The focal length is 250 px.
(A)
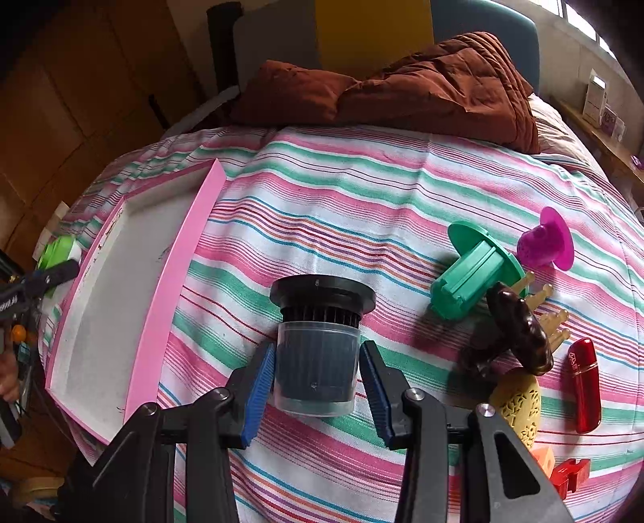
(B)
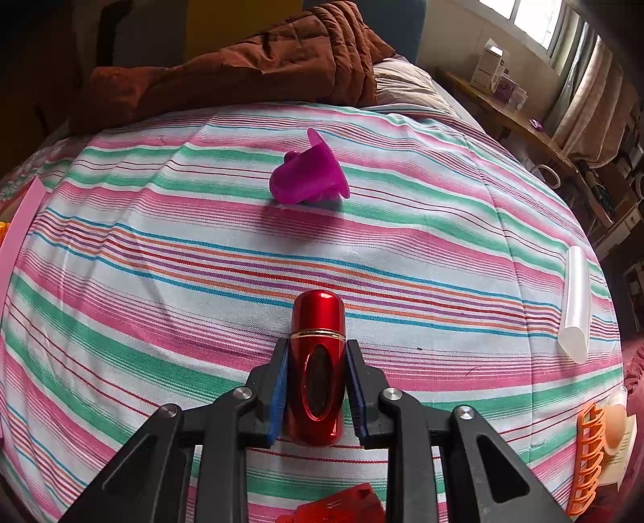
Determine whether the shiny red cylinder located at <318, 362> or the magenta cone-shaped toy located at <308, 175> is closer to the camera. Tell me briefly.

The shiny red cylinder sits closer.

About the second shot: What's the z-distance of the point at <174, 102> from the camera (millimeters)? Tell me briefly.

That's 216 mm.

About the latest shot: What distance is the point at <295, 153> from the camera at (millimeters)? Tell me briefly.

I'd estimate 152 mm.

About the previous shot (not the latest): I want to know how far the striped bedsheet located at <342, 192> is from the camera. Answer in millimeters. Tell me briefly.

Maybe 219 mm.

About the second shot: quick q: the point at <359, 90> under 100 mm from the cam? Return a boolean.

False

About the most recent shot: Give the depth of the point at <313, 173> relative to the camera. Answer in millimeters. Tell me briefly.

Somewhere near 146 mm.

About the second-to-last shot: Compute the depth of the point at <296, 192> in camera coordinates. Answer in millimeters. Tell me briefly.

Around 231 mm.

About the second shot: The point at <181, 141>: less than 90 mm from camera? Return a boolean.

False

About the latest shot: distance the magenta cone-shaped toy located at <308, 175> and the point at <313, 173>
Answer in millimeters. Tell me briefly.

Roughly 4 mm.

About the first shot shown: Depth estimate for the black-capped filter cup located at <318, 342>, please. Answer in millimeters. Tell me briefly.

Maybe 105 mm.

